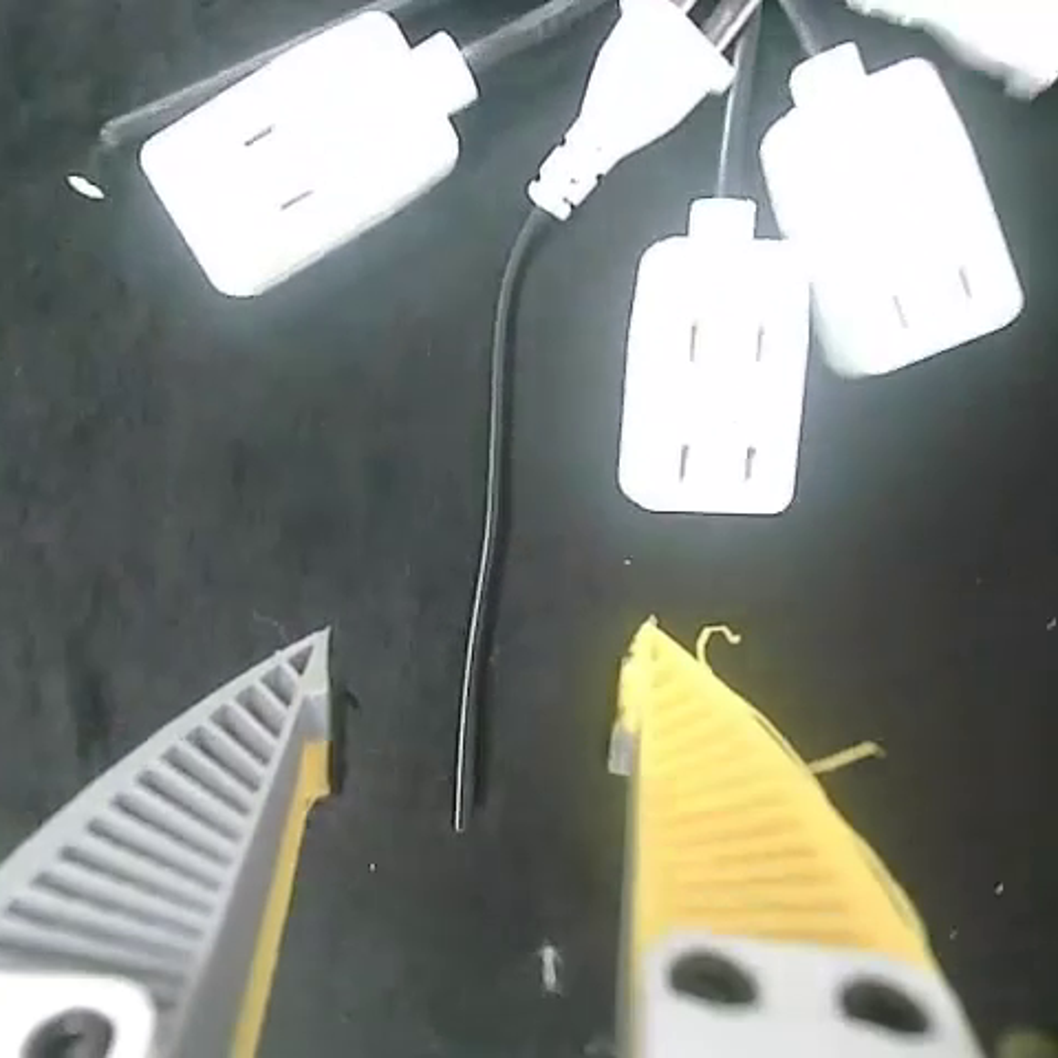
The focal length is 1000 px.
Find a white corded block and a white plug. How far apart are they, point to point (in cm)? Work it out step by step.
White corded block: at (873, 177), depth ~ 17.2 cm
White plug: at (329, 137), depth ~ 17.5 cm
Gap in the image plane ~ 9.4 cm
Depth gap = 17.5 - 17.2 = 0.3 cm
Distance = sqrt(gap in the image plane**2 + depth gap**2) = sqrt(9.4**2 + 0.3**2) = 9.4 cm
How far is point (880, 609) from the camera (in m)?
0.204
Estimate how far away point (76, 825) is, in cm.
9.2
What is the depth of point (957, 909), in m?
0.217
